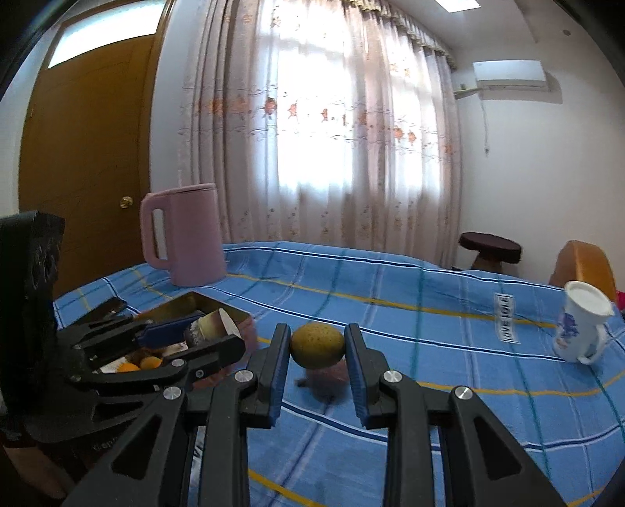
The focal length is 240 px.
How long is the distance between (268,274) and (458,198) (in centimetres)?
225.9

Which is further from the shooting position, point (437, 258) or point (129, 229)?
point (437, 258)

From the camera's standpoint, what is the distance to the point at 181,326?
0.493 ft

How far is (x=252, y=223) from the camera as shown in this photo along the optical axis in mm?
1128

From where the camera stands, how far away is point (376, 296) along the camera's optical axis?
394 mm

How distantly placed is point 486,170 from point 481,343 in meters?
2.39

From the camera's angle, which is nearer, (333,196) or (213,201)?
(213,201)

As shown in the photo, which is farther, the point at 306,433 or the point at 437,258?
the point at 437,258

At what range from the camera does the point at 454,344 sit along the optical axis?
0.27 metres

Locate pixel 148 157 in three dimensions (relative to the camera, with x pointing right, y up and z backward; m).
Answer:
(-0.792, 0.529, -0.848)

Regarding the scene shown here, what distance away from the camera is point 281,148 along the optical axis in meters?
1.09

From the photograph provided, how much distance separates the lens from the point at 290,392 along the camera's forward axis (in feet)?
0.73

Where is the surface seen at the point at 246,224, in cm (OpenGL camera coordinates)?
(-33.2, 21.6, -111.5)

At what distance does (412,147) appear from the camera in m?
1.59

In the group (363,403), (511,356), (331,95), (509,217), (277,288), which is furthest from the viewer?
(509,217)

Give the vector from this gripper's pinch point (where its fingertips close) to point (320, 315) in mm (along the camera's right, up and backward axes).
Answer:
(7, -36, -235)

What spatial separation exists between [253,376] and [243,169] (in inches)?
43.99

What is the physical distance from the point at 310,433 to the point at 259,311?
0.769ft

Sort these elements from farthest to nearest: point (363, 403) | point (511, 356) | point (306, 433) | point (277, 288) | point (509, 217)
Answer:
point (509, 217) → point (277, 288) → point (511, 356) → point (306, 433) → point (363, 403)

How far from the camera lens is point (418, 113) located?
154.0cm

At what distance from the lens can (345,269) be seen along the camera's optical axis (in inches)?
17.41

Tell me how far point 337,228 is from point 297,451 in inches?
52.53

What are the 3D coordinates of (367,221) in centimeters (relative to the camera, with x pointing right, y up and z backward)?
(32.4, 29.4, -144.7)

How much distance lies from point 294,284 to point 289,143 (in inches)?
37.30

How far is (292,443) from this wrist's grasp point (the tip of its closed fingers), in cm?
11.8

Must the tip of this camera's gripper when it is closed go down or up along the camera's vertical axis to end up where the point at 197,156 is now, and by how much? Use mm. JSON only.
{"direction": "up", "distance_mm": 530}

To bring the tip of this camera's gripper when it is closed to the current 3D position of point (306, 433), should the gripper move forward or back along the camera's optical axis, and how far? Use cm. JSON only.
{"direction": "forward", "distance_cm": 4.4}
